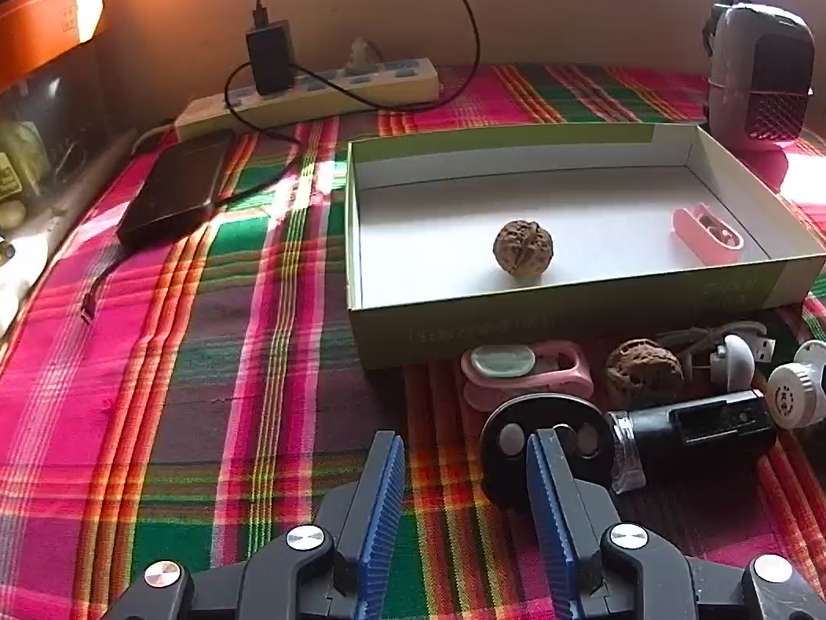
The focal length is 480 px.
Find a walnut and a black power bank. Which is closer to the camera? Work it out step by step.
Walnut: at (524, 249), depth ≈ 21.8 cm
Black power bank: at (173, 188), depth ≈ 29.6 cm
Comparison: 21.8 < 29.6
Closer to the camera: walnut
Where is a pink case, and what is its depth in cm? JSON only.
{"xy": [707, 232], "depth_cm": 23.5}
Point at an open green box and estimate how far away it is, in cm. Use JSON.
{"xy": [739, 291], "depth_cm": 20.2}
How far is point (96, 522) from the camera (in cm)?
14.2
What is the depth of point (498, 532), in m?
0.150
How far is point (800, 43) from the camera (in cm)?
28.4
